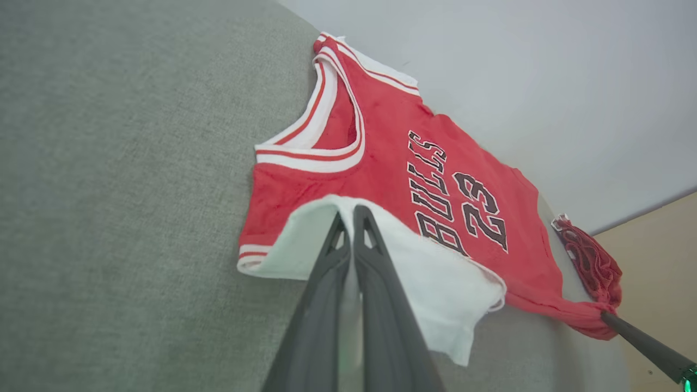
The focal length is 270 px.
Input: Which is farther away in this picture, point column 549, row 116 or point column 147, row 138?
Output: Point column 549, row 116
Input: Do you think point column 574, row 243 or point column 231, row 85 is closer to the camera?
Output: Point column 231, row 85
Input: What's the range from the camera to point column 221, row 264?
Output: 135 mm
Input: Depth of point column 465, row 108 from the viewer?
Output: 667 mm
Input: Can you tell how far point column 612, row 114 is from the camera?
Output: 685 mm
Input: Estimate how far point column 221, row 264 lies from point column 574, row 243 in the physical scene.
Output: 597 mm
